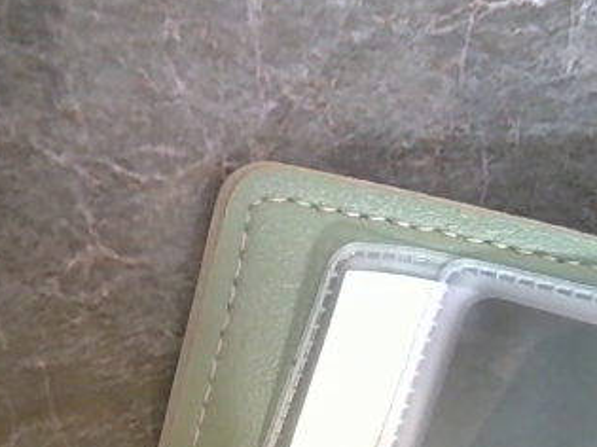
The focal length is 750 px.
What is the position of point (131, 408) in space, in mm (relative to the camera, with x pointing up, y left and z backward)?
(-21, 19, -81)

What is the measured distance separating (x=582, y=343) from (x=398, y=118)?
36mm

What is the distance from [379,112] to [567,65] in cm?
2.6

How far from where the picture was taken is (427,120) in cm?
8.7

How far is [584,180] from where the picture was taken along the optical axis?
102 mm

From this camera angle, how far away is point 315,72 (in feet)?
0.260

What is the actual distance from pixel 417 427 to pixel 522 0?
1.98 inches

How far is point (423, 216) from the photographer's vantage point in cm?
8.5

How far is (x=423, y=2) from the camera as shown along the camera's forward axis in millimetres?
83

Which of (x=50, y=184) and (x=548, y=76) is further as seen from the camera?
(x=548, y=76)

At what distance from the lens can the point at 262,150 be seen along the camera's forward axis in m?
0.079

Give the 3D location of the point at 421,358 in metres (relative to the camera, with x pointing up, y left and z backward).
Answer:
(-0.016, -0.014, -0.089)

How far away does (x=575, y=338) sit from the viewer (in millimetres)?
93

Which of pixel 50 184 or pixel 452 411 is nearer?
pixel 50 184

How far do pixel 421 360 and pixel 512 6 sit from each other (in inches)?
1.62

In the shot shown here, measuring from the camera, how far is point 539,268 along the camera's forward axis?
90mm

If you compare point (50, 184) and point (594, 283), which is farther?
point (594, 283)

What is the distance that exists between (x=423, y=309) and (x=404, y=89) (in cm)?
2.5

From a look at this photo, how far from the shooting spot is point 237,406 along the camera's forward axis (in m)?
0.083

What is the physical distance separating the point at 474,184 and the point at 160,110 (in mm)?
41

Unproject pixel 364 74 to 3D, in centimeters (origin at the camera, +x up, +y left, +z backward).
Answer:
(1.6, -0.7, -8.2)
